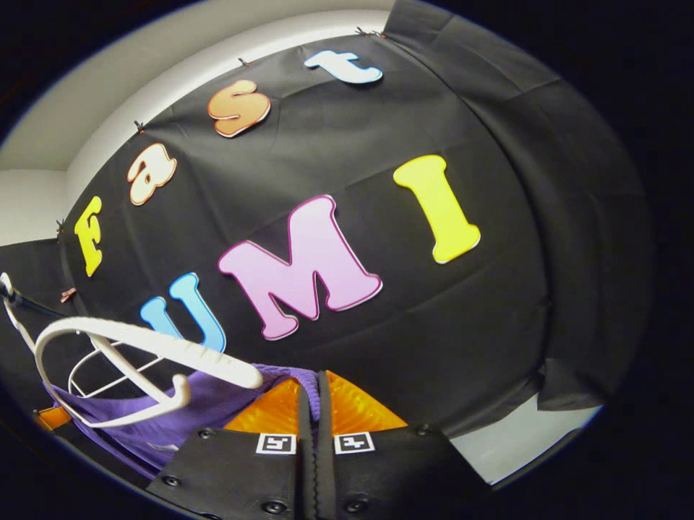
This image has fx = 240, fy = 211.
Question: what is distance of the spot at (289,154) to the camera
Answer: Somewhere near 512 millimeters.

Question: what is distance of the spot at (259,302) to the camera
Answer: 521 millimeters, roughly.

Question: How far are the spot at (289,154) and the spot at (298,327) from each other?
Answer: Around 490 millimeters.

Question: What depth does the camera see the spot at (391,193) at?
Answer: I'd estimate 519 millimeters.

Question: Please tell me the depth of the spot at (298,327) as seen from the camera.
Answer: Depth: 528 millimeters.

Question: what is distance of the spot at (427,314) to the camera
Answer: Depth: 543 millimeters.

